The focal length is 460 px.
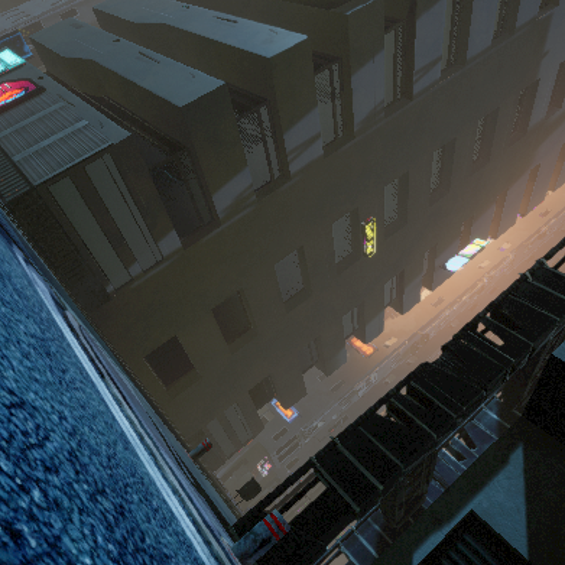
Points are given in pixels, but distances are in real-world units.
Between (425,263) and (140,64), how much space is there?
18.5 metres

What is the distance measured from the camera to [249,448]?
34.6 meters

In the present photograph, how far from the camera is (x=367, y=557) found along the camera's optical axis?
366 inches

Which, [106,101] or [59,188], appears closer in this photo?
[59,188]

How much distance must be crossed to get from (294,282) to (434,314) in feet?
77.4

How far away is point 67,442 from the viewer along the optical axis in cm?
172

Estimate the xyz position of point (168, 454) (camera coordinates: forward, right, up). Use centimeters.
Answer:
(506, -131, -197)

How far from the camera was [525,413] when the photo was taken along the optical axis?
630 cm

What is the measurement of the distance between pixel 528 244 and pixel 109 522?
165 ft

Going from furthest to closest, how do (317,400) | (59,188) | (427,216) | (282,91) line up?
(317,400) → (427,216) → (282,91) → (59,188)

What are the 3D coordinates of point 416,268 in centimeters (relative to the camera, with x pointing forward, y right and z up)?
(2561, 722, 68)

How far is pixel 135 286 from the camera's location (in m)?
14.2

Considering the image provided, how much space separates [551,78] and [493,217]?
8.09m

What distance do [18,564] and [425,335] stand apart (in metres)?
42.0

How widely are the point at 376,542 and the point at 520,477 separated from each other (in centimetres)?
486

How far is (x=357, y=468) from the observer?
20.3 ft

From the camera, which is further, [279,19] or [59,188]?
[279,19]

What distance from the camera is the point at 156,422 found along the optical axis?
728 centimetres

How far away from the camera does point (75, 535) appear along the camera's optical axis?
3.82ft

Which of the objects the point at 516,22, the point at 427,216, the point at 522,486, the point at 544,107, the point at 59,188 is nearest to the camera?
the point at 522,486

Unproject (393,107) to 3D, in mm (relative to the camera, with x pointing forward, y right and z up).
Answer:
(18271, 4141, 6509)

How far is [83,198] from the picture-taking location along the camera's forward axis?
39.0 ft

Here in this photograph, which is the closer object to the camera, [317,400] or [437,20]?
[437,20]
